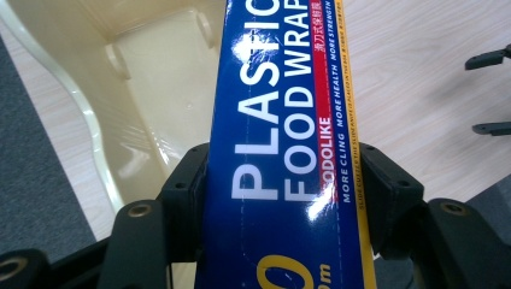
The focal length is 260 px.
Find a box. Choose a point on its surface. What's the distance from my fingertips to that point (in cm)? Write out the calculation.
Where the fingertips would meet: at (278, 162), depth ≈ 11.4 cm
Box: at (286, 237), depth ≈ 7.9 cm
Ahead = object depth - fingertip depth = 7.9 - 11.4 = -3.5 cm
Right of the fingertips ≈ 0.0 cm
Down from the fingertips ≈ 2.1 cm
Total distance = √(ahead² + right² + down²) = √((-3.5)² + 0.0² + 2.1²) = 4.1 cm
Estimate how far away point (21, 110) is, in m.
1.003
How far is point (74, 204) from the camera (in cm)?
98.9
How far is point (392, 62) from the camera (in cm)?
42.6
